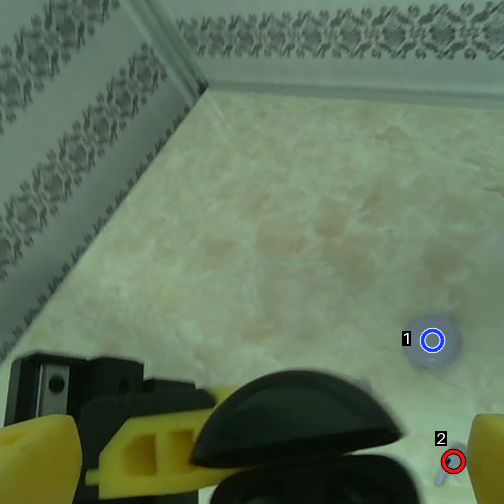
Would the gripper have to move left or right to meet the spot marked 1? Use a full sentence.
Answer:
To reach the spot marked 1, the hand has to go right.
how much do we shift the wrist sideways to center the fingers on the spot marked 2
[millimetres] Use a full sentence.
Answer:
Taken left-right from the claw, the spot marked 2 is located 140 millimeters to the right.
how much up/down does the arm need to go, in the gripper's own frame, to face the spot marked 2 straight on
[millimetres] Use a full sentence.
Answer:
In the end effector's frame, the spot marked 2's up/down displacement from the approach line is 222 millimeters down.
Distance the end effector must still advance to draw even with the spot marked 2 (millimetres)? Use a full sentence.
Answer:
For the fingertips to be even with the spot marked 2, the arm must advance 186 millimeters.
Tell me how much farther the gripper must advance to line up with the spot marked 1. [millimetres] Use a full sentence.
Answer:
Ignoring sideways offset, the spot marked 1 is ahead of the fingertips along the tool axis by 265 millimeters.
